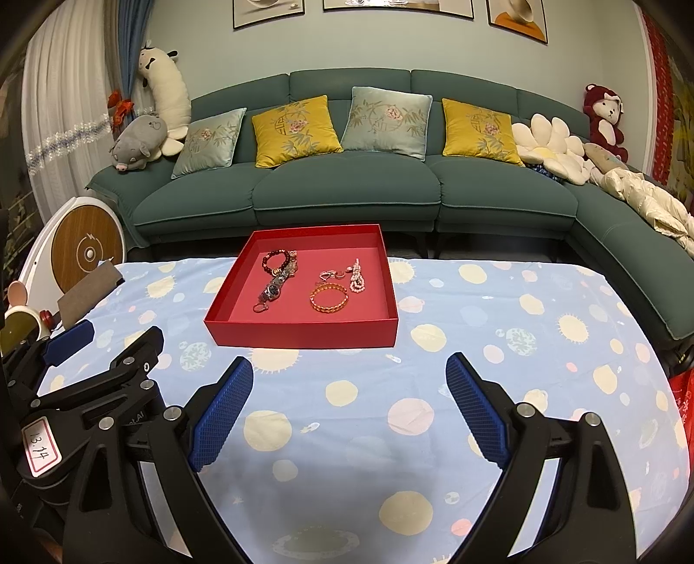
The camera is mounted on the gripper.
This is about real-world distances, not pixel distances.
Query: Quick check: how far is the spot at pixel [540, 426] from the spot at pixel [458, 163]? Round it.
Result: about 117 centimeters
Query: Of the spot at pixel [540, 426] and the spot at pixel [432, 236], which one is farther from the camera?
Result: the spot at pixel [432, 236]
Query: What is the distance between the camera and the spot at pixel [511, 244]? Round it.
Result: about 121 centimeters
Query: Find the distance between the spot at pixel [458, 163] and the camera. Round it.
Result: about 100 centimeters
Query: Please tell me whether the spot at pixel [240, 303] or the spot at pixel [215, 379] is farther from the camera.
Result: the spot at pixel [240, 303]
